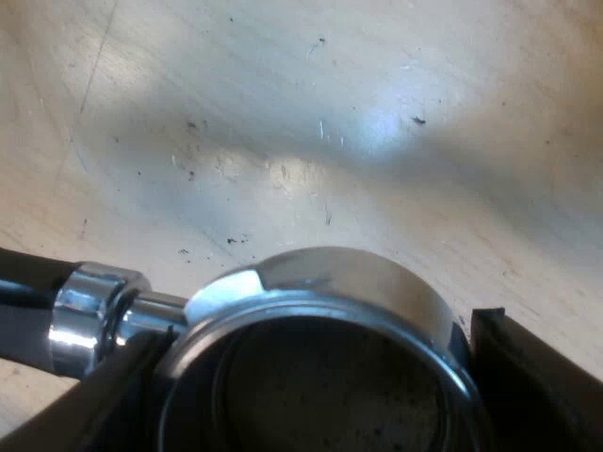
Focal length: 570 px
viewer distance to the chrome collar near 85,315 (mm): 118
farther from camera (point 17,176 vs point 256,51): point 17,176
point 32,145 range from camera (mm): 288
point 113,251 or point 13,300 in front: point 13,300
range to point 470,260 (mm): 244
